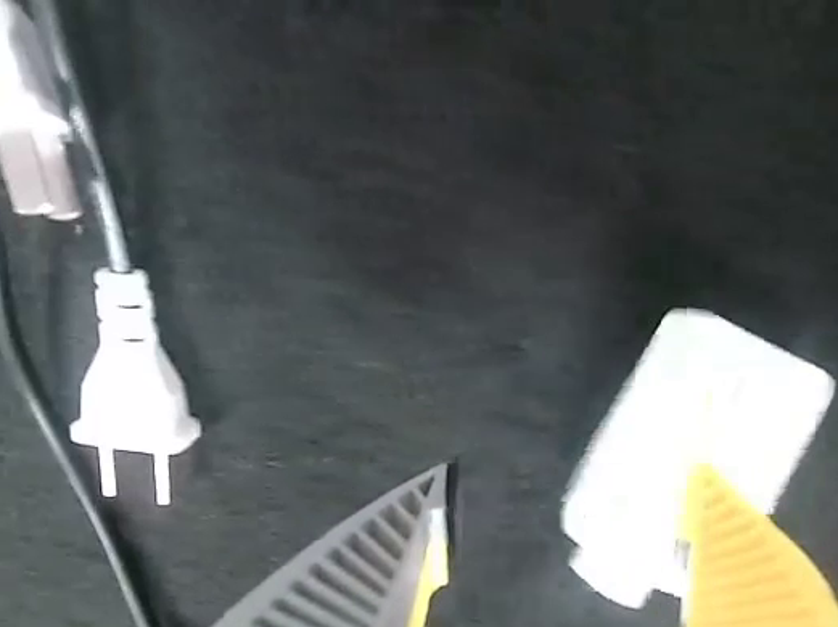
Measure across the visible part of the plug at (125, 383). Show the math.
Actual size ≈ 2.2 cm
Edges: (85, 377), (185, 393)
Apparent size = √((185 - 85)² + (393 - 377)²) = 101 px
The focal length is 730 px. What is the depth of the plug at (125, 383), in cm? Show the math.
Depth = focal length × actual size / apparent size = 730 × 2.2 / 101 = 15.9 cm
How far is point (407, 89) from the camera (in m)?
0.14
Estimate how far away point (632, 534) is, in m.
0.14
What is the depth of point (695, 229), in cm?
14.4
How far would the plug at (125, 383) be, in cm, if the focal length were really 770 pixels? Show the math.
Depth = focal length × actual size / apparent size = 770 × 2.2 / 101 = 16.8 cm
